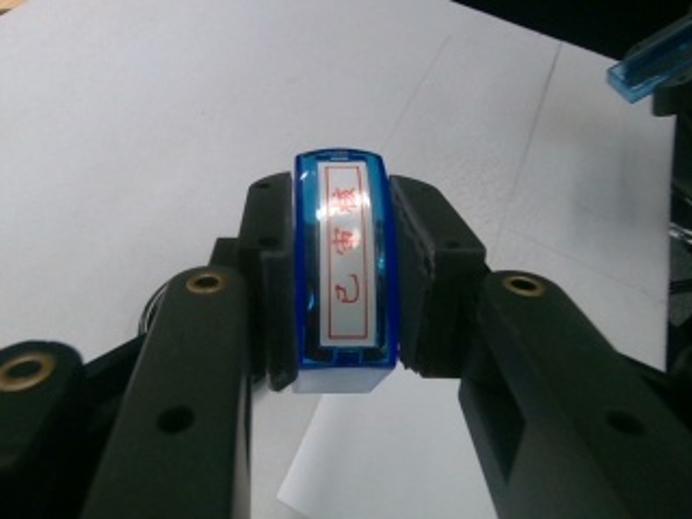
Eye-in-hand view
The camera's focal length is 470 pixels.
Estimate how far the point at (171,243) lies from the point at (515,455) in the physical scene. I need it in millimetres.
220 millimeters
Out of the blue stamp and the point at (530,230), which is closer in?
The blue stamp
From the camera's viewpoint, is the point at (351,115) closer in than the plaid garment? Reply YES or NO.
No plaid garment in view
